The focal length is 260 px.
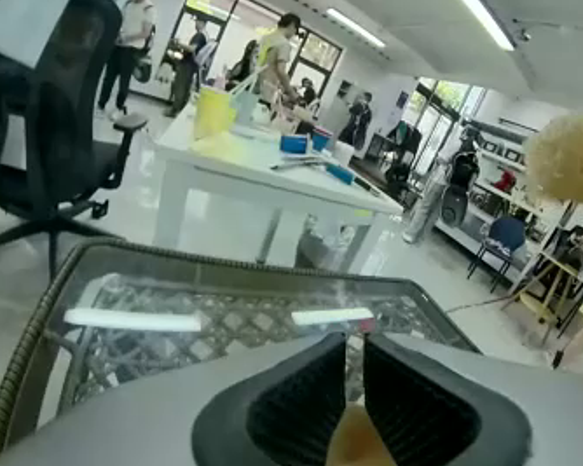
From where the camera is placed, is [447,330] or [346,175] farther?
[346,175]

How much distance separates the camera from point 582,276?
1.262m

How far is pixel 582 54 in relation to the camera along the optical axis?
133.4 cm

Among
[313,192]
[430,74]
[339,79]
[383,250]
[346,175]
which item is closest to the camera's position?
[313,192]

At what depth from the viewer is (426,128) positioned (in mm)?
4261

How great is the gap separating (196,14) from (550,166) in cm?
567.8

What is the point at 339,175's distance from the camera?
682 millimetres

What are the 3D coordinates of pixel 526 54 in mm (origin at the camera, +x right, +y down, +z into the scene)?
(2904, -2292, 2050)

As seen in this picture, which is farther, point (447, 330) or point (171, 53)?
point (171, 53)

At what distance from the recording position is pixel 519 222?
7.263 ft

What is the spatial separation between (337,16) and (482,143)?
308.4 centimetres

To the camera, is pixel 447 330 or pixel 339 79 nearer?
pixel 447 330

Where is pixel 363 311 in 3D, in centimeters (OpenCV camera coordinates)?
(11.9, 13.7, 43.3)

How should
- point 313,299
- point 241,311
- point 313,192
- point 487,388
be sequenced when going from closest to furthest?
point 487,388
point 241,311
point 313,299
point 313,192

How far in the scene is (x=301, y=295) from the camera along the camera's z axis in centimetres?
42.4

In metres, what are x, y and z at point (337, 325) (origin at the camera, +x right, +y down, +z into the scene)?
(0.066, 0.142, 0.389)

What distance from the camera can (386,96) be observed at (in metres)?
4.753

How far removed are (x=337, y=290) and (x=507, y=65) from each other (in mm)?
4244

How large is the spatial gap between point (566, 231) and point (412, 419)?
12.180 feet

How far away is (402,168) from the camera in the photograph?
382.9 centimetres

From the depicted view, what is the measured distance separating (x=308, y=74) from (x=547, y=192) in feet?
17.799

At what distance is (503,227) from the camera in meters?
2.302

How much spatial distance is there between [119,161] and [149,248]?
2.866 feet
